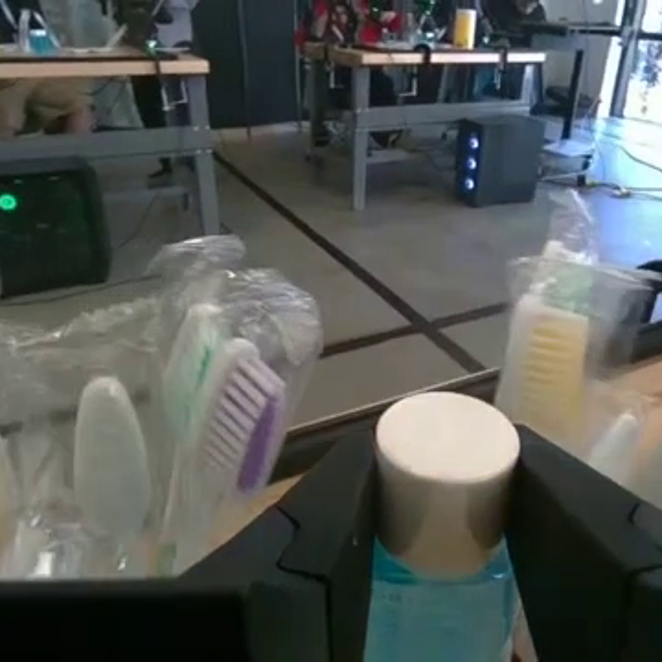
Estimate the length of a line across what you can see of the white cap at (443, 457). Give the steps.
True size: about 2.9 cm
Edge pixels: (422, 572), (456, 394)
Size in the image = sqrt((456 - 422)^2 + (572 - 394)^2) = 181 px
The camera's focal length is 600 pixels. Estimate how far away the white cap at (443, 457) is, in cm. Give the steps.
Depth = focal length * true size / size in the image = 600 * 2.9 / 181 = 9.6 cm
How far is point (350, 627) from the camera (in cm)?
6.9
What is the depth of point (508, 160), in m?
3.623
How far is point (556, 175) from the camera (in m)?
4.190
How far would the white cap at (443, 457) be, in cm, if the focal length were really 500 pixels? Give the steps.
Depth = focal length * true size / size in the image = 500 * 2.9 / 181 = 8.0 cm
